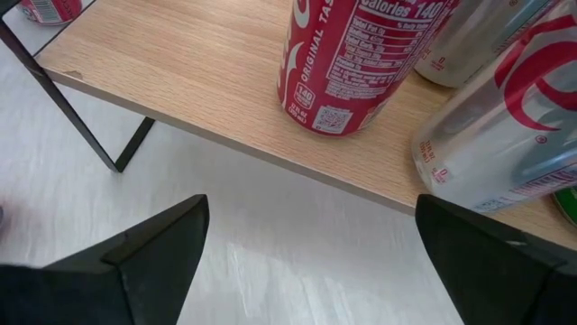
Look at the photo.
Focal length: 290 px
If the red can at <357, 40> were turned to face away from the silver can at <496, 143>, which way would it face in the image, left or right?
(A) left (B) right
A
Which half of the photo, right or left, would you crop off to get rid of the silver can at <496, 143>?
(A) left (B) right
B
